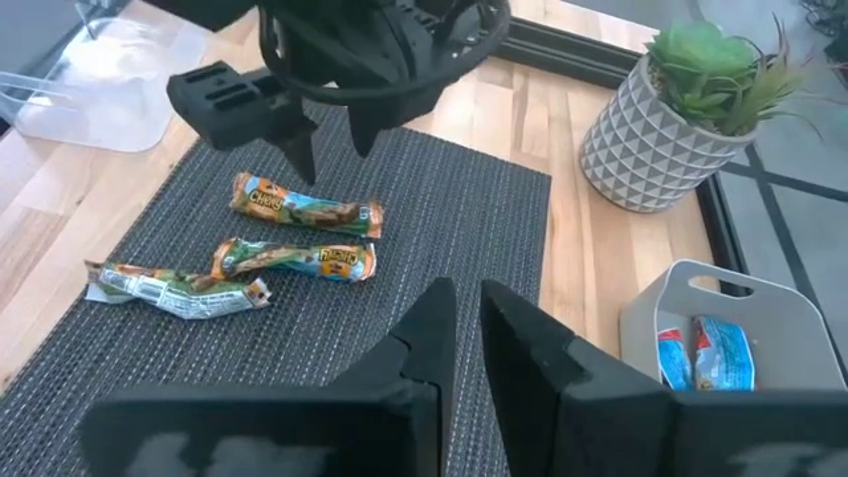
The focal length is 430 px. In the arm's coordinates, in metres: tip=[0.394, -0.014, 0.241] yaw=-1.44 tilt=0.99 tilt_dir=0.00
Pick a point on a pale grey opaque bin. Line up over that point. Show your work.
Pale grey opaque bin: at (778, 318)
Where the gripper would land: (363, 459)
Offset right in the picture ≈ 0.350 m
Offset up in the picture ≈ 0.114 m
Picture right, in the arm's axes = (cos(yaw), sin(yaw)) = (cos(-1.44), sin(-1.44)) = (0.130, -0.991)
Picture up, in the arm's axes = (-sin(yaw), cos(yaw)) = (0.991, 0.130)
Move = offset right · picture right + offset up · picture up = 0.350 · (0.130, -0.991) + 0.114 · (0.991, 0.130) = (0.158, -0.332) m
Target = tip + move = (0.394, -0.014) + (0.158, -0.332) = (0.552, -0.346) m
Distance to move = √(0.158² + (-0.332)²) = 0.368 m
Lined up already (within 0.02 m)? 0.368 ≥ 0.02, so no
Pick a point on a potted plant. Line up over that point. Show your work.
Potted plant: at (705, 86)
Where the gripper would land: (363, 459)
Offset right in the picture ≈ 0.266 m
Offset up in the picture ≈ 0.287 m
Picture right, in the arm's axes = (cos(yaw), sin(yaw)) = (cos(-1.44), sin(-1.44)) = (0.130, -0.991)
Picture up, in the arm's axes = (-sin(yaw), cos(yaw)) = (0.991, 0.130)
Move = offset right · picture right + offset up · picture up = 0.266 · (0.130, -0.991) + 0.287 · (0.991, 0.130) = (0.319, -0.226) m
Target = tip + move = (0.394, -0.014) + (0.319, -0.226) = (0.713, -0.240) m
Distance to move = √(0.319² + (-0.226)²) = 0.391 m
Lined up already (within 0.02 m)? 0.391 ≥ 0.02, so no
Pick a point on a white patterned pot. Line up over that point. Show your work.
White patterned pot: at (649, 157)
Where the gripper would land: (363, 459)
Offset right in the picture ≈ 0.248 m
Offset up in the picture ≈ 0.262 m
Picture right, in the arm's axes = (cos(yaw), sin(yaw)) = (cos(-1.44), sin(-1.44)) = (0.130, -0.991)
Picture up, in the arm's axes = (-sin(yaw), cos(yaw)) = (0.991, 0.130)
Move = offset right · picture right + offset up · picture up = 0.248 · (0.130, -0.991) + 0.262 · (0.991, 0.130) = (0.292, -0.212) m
Target = tip + move = (0.394, -0.014) + (0.292, -0.212) = (0.686, -0.226) m
Distance to move = √(0.292² + (-0.212)²) = 0.361 m
Lined up already (within 0.02 m)? 0.361 ≥ 0.02, so no
